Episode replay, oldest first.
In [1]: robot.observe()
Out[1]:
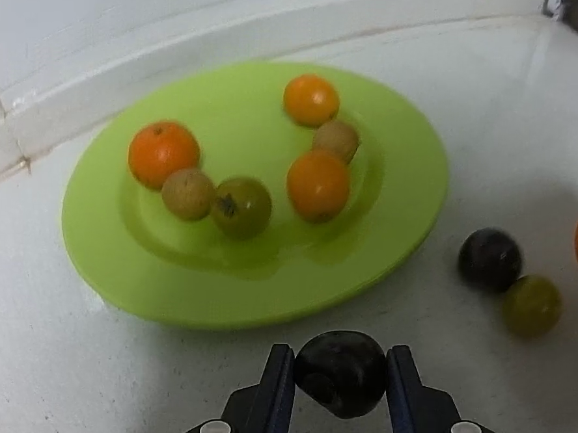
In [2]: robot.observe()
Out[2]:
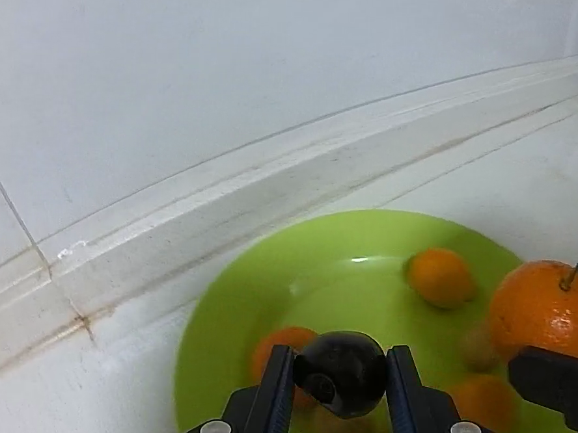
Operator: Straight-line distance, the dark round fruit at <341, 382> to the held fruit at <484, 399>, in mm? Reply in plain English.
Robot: The real-world distance between the dark round fruit at <341, 382> and the held fruit at <484, 399> is approximately 87 millimeters.
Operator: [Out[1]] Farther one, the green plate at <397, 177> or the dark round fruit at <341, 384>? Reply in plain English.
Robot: Seen from the camera, of the green plate at <397, 177> and the dark round fruit at <341, 384> the further one is the green plate.
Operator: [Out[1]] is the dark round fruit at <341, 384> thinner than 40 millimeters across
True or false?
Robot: true
